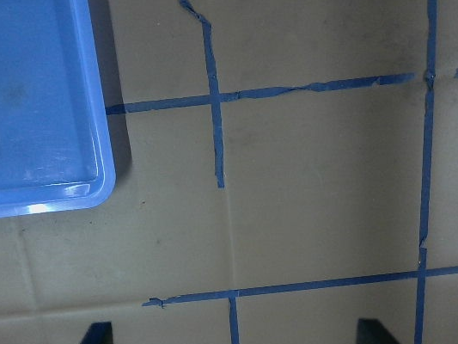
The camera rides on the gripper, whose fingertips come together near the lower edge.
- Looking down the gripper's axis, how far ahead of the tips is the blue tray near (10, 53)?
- 27.9 cm forward.
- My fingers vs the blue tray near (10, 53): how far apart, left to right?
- Something like 21.7 cm left.
